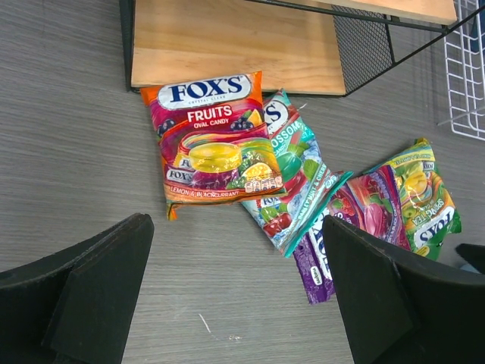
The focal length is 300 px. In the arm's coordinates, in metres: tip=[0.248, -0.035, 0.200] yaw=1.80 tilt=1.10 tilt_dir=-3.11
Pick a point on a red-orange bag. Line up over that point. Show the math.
Red-orange bag: pixel (216, 144)
Where the gripper would land: (176, 230)
Offset right in the image ≈ 0.028 m
Offset up in the image ≈ 0.083 m
Image right, in the arm's axes = (cos(yaw), sin(yaw)) = (cos(1.80), sin(1.80)) = (-0.227, 0.974)
Image up, in the arm's axes = (-sin(yaw), cos(yaw)) = (-0.974, -0.227)
Move = offset right × image right + offset up × image up = 0.028 × (-0.227, 0.974) + 0.083 × (-0.974, -0.227) = (-0.087, 0.008) m
New position = tip + move = (0.248, -0.035) + (-0.087, 0.008) = (0.161, -0.027) m
Distance to move = √((-0.087)² + 0.008²) = 0.087 m
Lined up already (within 0.02 m)? 0.087 ≥ 0.02, so no
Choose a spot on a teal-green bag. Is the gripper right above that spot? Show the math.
Teal-green bag: pixel (292, 178)
Where the gripper would land: (176, 230)
Offset right in the image ≈ 0.125 m
Offset up in the image ≈ 0.059 m
Image right, in the arm's axes = (cos(yaw), sin(yaw)) = (cos(1.80), sin(1.80)) = (-0.227, 0.974)
Image up, in the arm's axes = (-sin(yaw), cos(yaw)) = (-0.974, -0.227)
Move = offset right × image right + offset up × image up = 0.125 × (-0.227, 0.974) + 0.059 × (-0.974, -0.227) = (-0.086, 0.108) m
New position = tip + move = (0.248, -0.035) + (-0.086, 0.108) = (0.162, 0.073) m
Distance to move = √((-0.086)² + 0.108²) = 0.138 m
Lined up (within 0.02 m)? 0.138 ≥ 0.02, so no
